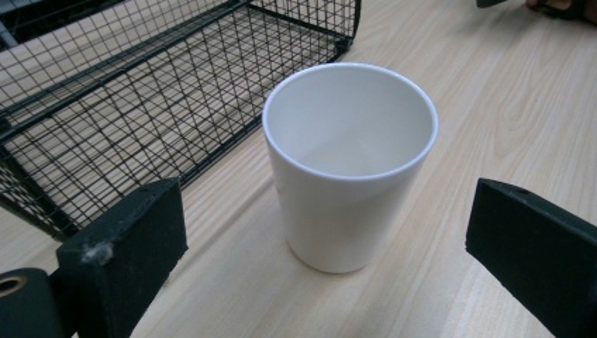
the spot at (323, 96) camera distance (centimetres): 16.2
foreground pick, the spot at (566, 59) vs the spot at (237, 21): spot at (566, 59)
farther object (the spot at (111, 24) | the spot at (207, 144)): spot at (111, 24)
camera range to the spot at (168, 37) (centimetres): 37.3
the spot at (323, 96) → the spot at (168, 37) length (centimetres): 30.0
